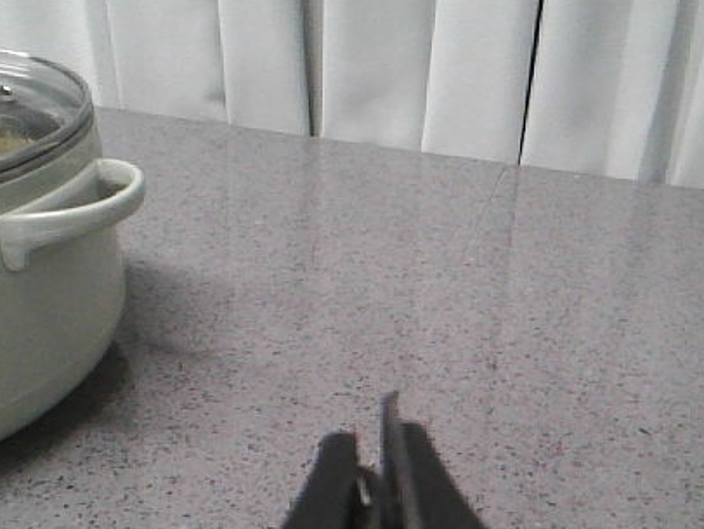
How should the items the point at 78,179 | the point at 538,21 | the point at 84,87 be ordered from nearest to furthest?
the point at 78,179, the point at 84,87, the point at 538,21

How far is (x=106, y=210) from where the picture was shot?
0.35 metres

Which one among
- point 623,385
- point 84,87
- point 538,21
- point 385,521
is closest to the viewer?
point 385,521

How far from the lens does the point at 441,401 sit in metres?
0.45

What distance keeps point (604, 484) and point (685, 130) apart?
415 millimetres

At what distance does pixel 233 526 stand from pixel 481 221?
1.171 feet

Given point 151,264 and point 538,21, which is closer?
point 151,264

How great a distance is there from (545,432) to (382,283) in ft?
0.55

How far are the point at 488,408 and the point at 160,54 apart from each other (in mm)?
540

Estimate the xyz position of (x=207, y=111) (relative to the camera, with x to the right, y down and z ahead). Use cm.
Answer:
(-14.3, -15.0, 84.3)

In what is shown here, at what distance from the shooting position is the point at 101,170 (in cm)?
39.7

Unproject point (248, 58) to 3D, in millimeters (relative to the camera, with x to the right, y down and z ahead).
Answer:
(-96, -192, 795)

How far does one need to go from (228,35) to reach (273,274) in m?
0.32

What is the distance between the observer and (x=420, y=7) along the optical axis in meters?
0.74

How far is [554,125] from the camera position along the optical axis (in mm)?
740

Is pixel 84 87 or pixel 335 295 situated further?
pixel 335 295

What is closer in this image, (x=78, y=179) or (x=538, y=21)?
(x=78, y=179)

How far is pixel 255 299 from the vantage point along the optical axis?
0.53 m

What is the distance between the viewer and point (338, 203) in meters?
0.67

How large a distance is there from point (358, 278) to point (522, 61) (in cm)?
27.9

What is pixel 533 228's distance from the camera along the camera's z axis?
64.3 cm

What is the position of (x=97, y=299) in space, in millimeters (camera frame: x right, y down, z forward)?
(-122, 17, 413)

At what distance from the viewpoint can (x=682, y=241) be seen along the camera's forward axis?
0.63 metres
